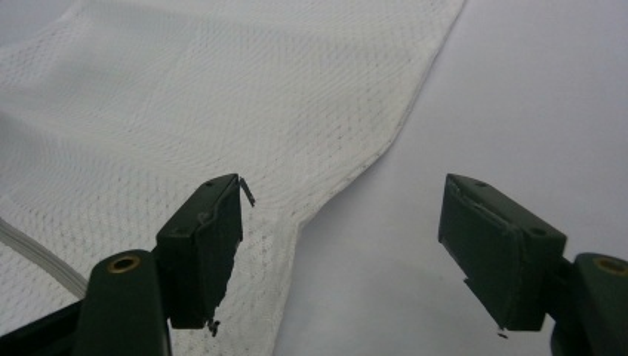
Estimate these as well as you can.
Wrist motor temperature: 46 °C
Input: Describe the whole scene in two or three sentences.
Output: A piece of white mesh fabric lies across the left and upper part of a plain, pale surface, with a strip that looks like a zipper at the lower left. Two dark gripper fingers reach in from the left and right sides, with an open gap between them.
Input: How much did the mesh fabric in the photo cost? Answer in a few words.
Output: Can't tell from the photo.
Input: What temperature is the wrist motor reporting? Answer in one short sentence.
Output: The wrist motor is reporting 46 °C.
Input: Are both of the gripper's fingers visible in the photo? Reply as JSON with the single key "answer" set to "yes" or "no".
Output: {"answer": "yes"}
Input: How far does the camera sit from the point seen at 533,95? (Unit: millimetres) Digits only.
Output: 183
